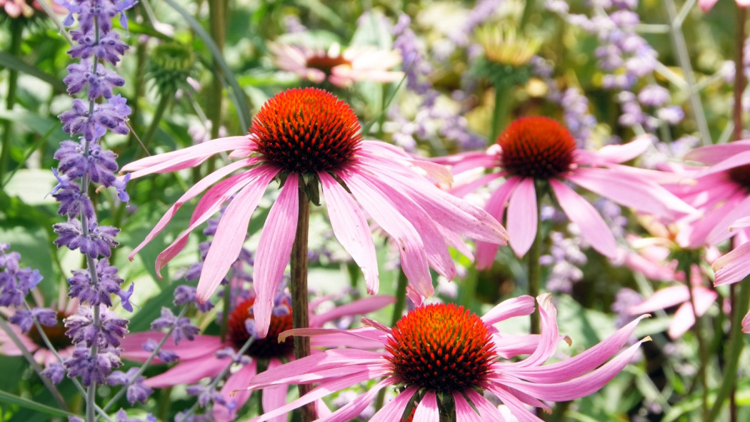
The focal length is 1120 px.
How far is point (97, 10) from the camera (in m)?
0.262
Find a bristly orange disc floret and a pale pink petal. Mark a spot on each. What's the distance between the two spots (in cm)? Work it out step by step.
Bristly orange disc floret: at (441, 348), depth ≈ 29.4 cm
Pale pink petal: at (273, 252), depth ≈ 28.1 cm
Difference across the image ≈ 5.0 cm
Depth difference = 29.4 - 28.1 = 1.3 cm
Distance = √(difference across the image² + depth difference²) = √(5.0² + 1.3²) = 5.2 cm
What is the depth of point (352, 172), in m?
0.313
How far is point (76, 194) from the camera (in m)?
0.267
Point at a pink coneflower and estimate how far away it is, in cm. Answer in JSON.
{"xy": [347, 196], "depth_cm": 29.9}
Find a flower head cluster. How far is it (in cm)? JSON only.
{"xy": [451, 366], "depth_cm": 29.3}
